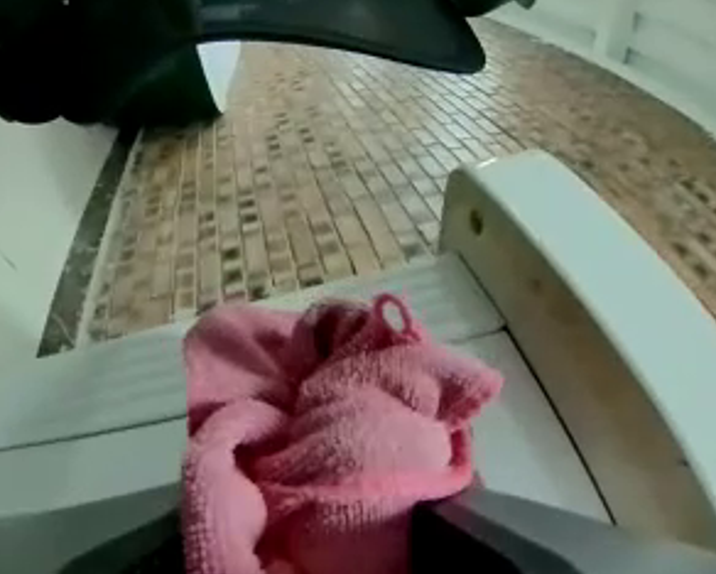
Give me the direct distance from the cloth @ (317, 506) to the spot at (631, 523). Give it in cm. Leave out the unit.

10.5

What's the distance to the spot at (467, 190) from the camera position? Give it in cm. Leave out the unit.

16.3

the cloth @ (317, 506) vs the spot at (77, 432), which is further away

spot at (77, 432)

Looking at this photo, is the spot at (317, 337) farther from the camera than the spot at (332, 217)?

No

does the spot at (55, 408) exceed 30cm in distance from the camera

No

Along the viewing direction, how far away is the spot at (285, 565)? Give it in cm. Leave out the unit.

7.1

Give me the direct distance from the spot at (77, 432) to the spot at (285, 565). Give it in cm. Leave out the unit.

12.1

